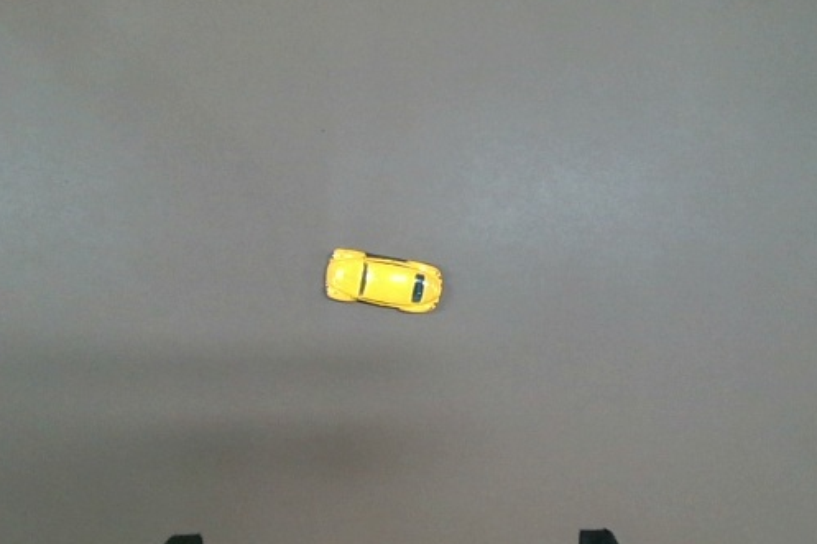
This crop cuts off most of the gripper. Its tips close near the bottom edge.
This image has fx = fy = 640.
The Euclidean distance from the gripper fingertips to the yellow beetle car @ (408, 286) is 41.2 centimeters.
